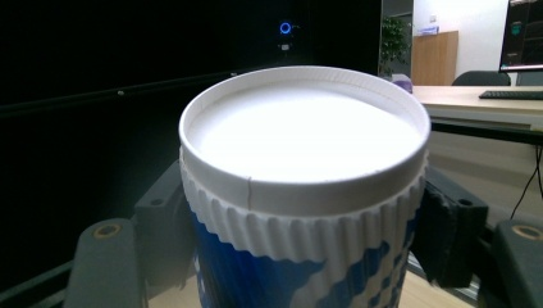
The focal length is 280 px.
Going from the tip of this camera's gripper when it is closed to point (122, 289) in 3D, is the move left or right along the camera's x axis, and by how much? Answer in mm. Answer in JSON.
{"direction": "left", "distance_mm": 35}

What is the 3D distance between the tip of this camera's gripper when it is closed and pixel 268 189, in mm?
61

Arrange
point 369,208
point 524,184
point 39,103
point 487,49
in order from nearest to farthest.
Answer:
1. point 369,208
2. point 39,103
3. point 524,184
4. point 487,49

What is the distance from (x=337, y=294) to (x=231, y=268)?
24 mm

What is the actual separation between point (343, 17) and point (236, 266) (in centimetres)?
153.7

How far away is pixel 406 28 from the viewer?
174.31 inches

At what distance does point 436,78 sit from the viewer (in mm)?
4244

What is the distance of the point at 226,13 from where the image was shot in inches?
53.09

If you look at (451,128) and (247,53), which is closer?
(451,128)

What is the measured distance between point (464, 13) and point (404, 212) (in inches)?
203.21

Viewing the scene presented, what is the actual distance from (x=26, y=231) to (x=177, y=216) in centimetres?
137.3

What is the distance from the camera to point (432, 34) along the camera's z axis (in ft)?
13.677

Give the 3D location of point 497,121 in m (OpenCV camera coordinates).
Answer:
(1.022, -0.145, 1.245)

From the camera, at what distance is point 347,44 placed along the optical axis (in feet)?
4.586

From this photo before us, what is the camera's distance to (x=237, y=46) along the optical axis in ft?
4.671

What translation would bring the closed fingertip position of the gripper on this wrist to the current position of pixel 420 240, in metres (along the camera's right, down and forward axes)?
(0.035, 0.019, -0.031)

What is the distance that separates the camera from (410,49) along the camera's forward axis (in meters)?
4.508

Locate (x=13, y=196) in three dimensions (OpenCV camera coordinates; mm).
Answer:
(-940, 158, 1009)

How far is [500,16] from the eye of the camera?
3.681m

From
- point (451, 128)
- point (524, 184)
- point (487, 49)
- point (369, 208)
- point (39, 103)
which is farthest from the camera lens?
point (487, 49)

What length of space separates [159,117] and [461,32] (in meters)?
4.598

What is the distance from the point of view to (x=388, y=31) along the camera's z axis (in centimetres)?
438.9

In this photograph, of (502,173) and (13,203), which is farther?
(502,173)

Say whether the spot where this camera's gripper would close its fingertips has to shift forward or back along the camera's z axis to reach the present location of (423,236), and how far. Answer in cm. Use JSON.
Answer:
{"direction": "back", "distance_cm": 3.2}

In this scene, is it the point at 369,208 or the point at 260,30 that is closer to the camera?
the point at 369,208

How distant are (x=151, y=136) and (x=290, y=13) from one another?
3.327ft

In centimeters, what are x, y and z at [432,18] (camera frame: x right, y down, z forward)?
(249.5, -208.6, 427.2)
